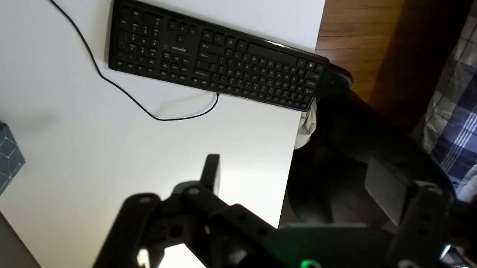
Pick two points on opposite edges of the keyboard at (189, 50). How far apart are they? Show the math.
Actual size ≈ 44.2 cm
Edges: (110, 32), (320, 80)
Size in the image = √((320 − 110)² + (80 − 32)²) = 215 px
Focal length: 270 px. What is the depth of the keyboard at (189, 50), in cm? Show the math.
Distance = focal length × actual size ÷ size in the image = 270 × 44.2 ÷ 215 = 55.5 cm
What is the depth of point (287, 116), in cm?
68.5
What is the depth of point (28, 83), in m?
0.542
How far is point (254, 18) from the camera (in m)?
0.541
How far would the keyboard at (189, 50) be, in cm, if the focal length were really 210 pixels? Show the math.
Distance = focal length × actual size ÷ size in the image = 210 × 44.2 ÷ 215 = 43.2 cm
